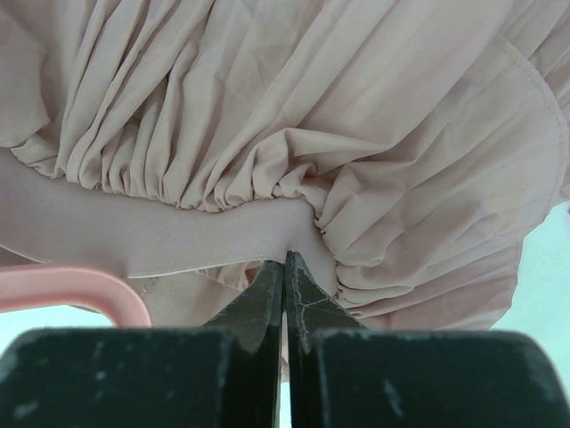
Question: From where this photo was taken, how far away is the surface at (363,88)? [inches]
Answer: roughly 7 inches

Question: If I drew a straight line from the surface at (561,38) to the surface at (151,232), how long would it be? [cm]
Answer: roughly 23 centimetres

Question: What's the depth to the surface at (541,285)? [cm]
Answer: roughly 29 centimetres

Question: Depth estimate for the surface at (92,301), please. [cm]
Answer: roughly 16 centimetres

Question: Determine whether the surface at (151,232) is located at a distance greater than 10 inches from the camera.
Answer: no

